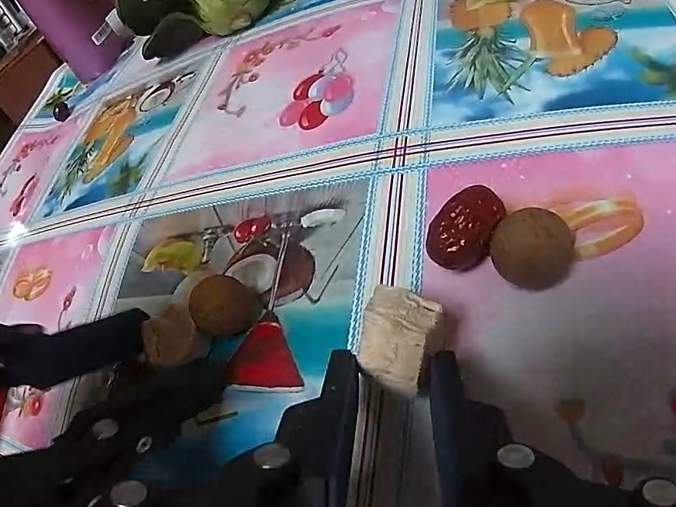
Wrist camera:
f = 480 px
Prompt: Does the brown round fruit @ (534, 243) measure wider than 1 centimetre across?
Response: yes

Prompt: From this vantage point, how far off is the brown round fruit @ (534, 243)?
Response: Estimated at 12.3 centimetres.

